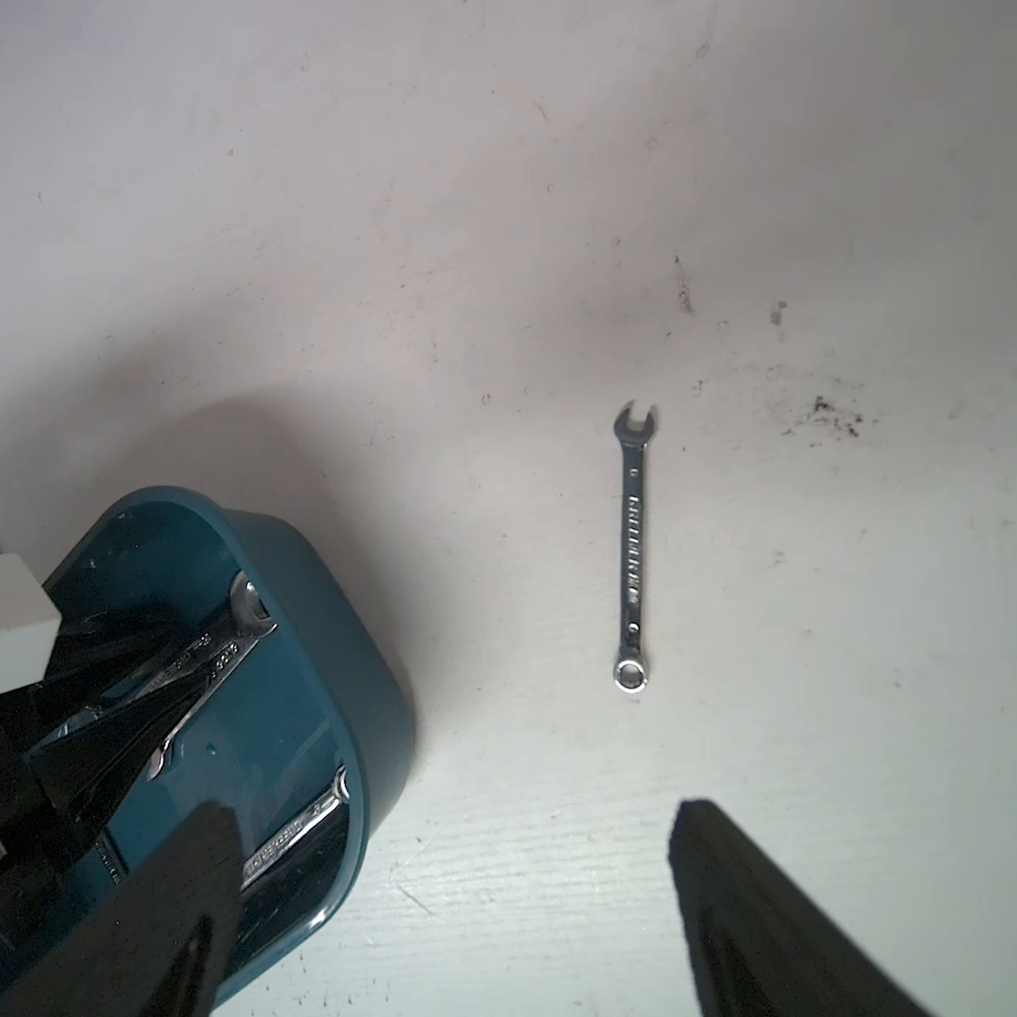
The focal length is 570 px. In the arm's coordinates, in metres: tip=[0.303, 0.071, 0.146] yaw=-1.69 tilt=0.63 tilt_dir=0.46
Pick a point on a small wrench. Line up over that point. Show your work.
Small wrench: at (631, 436)
Where the gripper would land: (583, 663)
Error right in the picture ≈ 0.019 m
Error up in the picture ≈ 0.082 m
Picture right, in the arm's axes = (cos(yaw), sin(yaw)) = (cos(-1.69), sin(-1.69)) = (-0.119, -0.993)
Picture up, in the arm's axes = (-sin(yaw), cos(yaw)) = (0.993, -0.119)
Move = error right × picture right + error up × picture up = 0.019 × (-0.119, -0.993) + 0.082 × (0.993, -0.119) = (0.079, -0.029) m
New position = tip + move = (0.303, 0.071) + (0.079, -0.029) = (0.382, 0.042) m
Length of the move = √(0.079² + (-0.029)²) = 0.084 m
Lined up before the move (within 0.02 m)? 0.084 ≥ 0.02, so no
